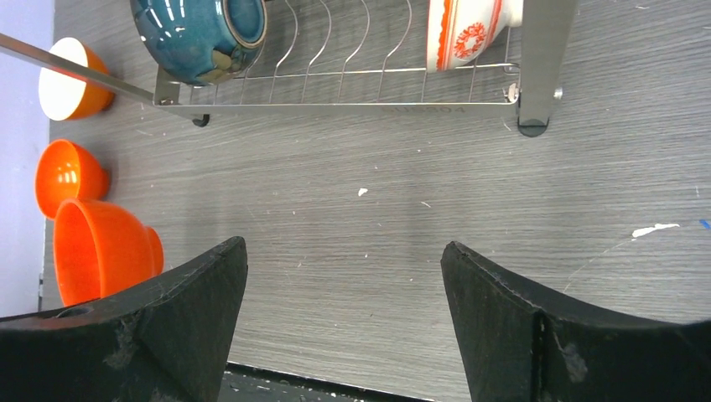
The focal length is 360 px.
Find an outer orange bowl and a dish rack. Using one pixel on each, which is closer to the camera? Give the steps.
Outer orange bowl: pixel (107, 247), depth: about 26.5 cm
Dish rack: pixel (339, 63), depth: about 37.6 cm
Comparison: 26.5 < 37.6
Answer: outer orange bowl
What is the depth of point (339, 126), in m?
0.375
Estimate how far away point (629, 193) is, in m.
0.267
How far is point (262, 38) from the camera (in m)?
0.338
